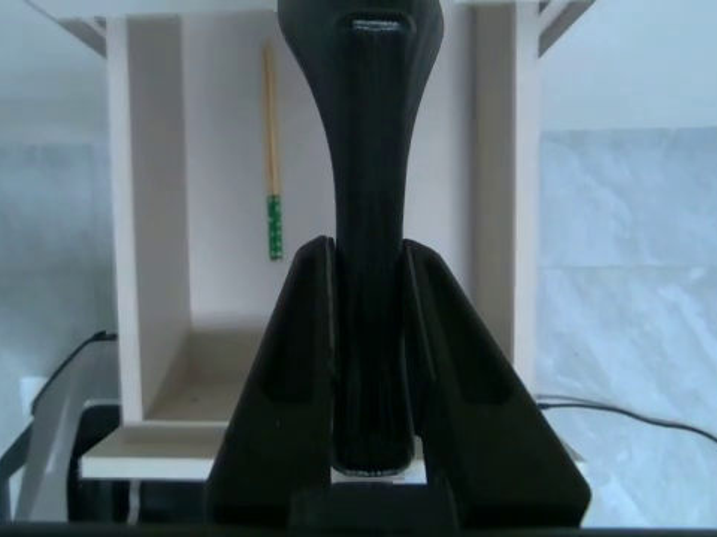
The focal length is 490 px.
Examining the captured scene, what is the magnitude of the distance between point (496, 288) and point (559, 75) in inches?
10.56

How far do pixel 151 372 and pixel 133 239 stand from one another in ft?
0.414

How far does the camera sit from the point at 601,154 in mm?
910

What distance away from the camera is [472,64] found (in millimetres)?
541

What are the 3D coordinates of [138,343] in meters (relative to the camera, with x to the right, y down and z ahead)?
(-0.192, 0.066, 0.412)

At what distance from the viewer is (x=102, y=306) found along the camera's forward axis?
3.232 ft

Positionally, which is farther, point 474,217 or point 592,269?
point 592,269

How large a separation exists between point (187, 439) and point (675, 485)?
101.3cm

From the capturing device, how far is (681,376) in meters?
0.955

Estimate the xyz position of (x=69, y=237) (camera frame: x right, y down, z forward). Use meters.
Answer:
(-0.598, -0.063, 0.971)

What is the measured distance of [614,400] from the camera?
967mm

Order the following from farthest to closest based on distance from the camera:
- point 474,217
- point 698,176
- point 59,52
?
1. point 698,176
2. point 474,217
3. point 59,52

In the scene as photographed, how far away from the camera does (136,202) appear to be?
40.8cm

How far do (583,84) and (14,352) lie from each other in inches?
45.21

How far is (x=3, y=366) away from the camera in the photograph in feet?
3.254

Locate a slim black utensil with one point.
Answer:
[369, 121]

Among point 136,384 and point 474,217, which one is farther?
point 474,217

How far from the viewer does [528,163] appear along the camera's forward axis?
42.6 cm
